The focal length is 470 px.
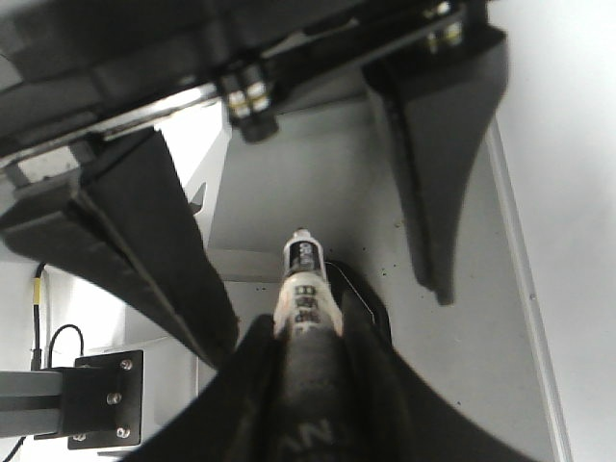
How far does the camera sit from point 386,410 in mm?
71

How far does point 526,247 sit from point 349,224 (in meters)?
0.82

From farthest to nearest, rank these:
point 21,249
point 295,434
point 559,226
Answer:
point 559,226 > point 21,249 > point 295,434

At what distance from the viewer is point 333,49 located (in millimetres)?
100

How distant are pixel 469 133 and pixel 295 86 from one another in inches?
1.68

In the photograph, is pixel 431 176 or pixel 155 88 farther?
pixel 431 176

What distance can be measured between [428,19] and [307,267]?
82 mm

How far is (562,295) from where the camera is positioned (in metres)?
0.37

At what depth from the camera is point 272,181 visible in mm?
1328

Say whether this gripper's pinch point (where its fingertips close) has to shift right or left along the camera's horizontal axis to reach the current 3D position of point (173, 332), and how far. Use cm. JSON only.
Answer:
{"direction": "left", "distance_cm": 4.0}

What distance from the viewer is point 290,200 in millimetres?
1294

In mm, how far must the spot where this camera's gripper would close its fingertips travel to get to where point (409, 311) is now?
1023

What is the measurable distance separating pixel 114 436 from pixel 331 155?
101.3cm

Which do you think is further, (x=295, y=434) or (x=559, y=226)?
(x=559, y=226)

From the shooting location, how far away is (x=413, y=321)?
1083 millimetres

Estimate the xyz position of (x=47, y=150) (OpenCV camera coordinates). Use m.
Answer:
(-0.058, -0.016, 0.107)

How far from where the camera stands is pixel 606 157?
33.1cm

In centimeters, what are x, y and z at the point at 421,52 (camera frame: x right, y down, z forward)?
(2.6, -3.7, 10.6)

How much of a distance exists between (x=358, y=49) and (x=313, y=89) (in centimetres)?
1.2

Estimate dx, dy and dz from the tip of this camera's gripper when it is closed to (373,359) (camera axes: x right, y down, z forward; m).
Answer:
(0.009, -0.007, -0.032)

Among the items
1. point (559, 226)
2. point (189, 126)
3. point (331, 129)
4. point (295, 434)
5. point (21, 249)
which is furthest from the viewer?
point (331, 129)

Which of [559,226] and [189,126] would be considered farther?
[189,126]

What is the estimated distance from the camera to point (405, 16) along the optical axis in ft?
0.32

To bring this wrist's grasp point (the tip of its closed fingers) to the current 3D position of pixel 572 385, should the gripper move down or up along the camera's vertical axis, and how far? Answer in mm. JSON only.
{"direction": "down", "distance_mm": 91}

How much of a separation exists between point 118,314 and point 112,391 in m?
0.16

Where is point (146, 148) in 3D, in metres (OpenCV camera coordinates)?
(-0.043, -0.020, 0.130)

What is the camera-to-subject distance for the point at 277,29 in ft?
0.28
